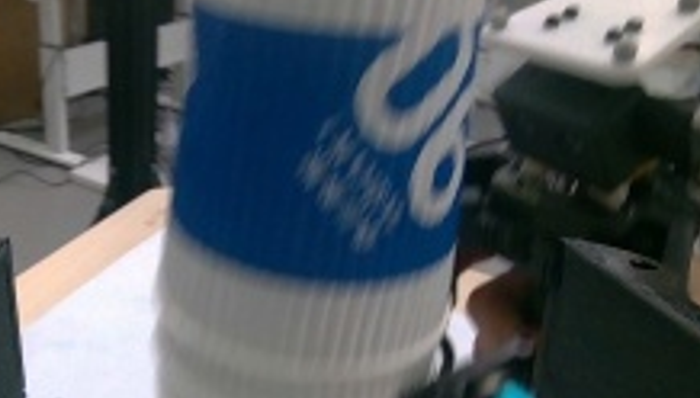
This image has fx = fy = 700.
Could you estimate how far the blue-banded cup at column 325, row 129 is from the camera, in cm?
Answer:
13.8 cm
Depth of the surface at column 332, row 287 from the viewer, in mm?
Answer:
150 mm
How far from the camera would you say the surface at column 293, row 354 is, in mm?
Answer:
156 mm
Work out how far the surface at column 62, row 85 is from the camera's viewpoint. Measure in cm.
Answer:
215.0 cm
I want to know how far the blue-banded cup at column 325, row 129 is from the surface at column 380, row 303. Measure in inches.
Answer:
1.6 in
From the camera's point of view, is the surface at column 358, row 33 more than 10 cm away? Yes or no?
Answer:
yes
